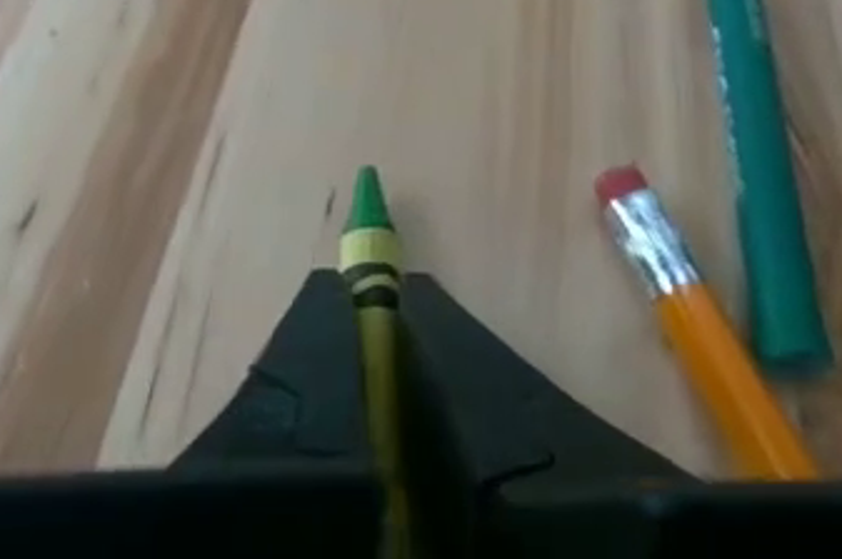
If you ran np.fliplr on the photo, which side would the green pen seen at 760,150 appear on, left or right?
Left

To turn away from the green pen seen at 760,150, should the wrist camera pan left or right?
Left

